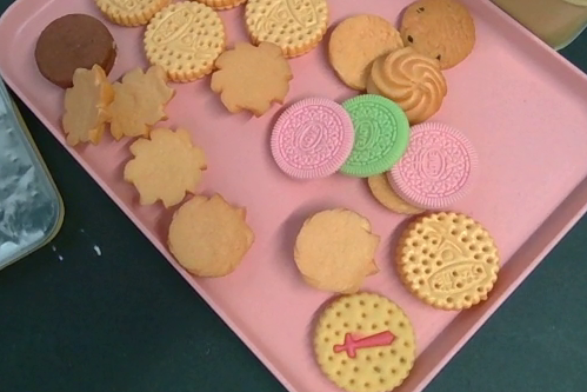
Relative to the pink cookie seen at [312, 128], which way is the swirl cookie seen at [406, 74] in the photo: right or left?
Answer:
right
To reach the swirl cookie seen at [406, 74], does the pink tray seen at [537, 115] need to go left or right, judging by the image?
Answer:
left
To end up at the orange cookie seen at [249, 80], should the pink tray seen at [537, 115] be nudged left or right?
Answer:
left
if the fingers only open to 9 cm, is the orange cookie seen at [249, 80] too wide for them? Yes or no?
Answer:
no
